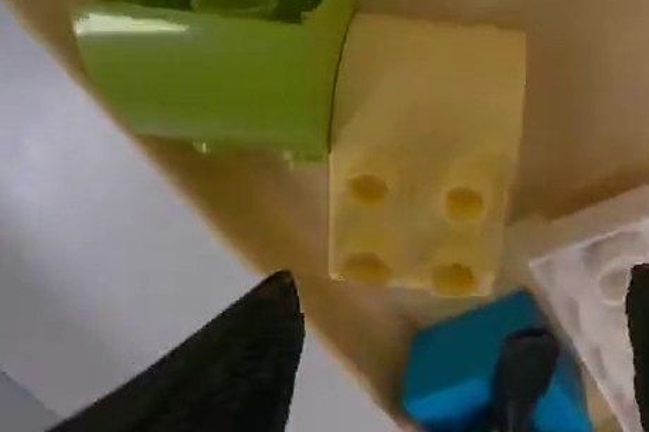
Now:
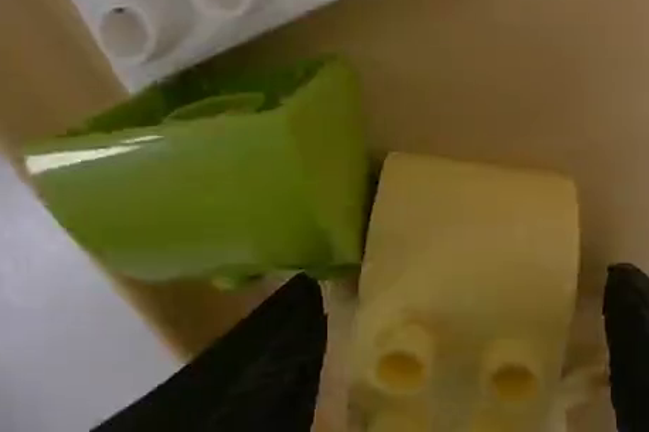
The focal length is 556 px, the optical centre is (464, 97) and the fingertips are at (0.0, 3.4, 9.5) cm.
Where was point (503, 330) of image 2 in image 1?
[456, 158]
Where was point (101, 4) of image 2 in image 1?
out of view
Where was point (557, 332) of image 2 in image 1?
[505, 164]
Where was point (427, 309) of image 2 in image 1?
[390, 142]
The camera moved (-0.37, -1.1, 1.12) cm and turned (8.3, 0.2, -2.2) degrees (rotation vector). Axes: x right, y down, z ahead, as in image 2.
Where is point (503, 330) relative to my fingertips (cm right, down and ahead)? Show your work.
In image 1: (456, 158)
Lens distortion: small
With the camera's turn undone = (456, 158) rotated by (-8.3, -0.2, 2.2) degrees = (450, 241)
Parallax in y = 241 - 330 = -89 px
Pixels from centre = 241 - 97 = 144 px
Depth = (focal length * move down - pixels from centre * move ahead) / parallax = (556 * (-1.1) - 144 * 1.12) / (-89) = (-611.6 - 161.28) / (-89) = -772.88 / (-89) = 8.7 cm
Right of the camera = (x - centre x) * depth / focal length = (503 - 464) * 8.7 / 556 = 0.6 cm
Down from the camera = (y - centre y) * depth / focal length = (330 - 97) * 8.7 / 556 = 3.6 cm
Offset = (right, down, depth) - fingertips = (0.6, 3.6, 8.7) - (0.0, 3.4, 9.5) = (0.6, 0.2, -0.8) cm
Between the fingers? yes
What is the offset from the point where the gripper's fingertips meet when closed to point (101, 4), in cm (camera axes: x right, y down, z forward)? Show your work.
In image 1: out of view, so can't triangulate
Depth by eye: about 8.3 cm
Right of the camera = (x - centre x) * depth / focal length = (101 - 464) * 8.3 / 556 = -5.4 cm
Down from the camera = (y - centre y) * depth / focal length = (4 - 97) * 8.3 / 556 = -1.4 cm
Offset = (right, down, depth) - fingertips = (-5.4, -1.4, 8.3) - (0.0, 3.4, 9.5) = (-5.4, -4.8, -1.2) cm
Between the fingers? no
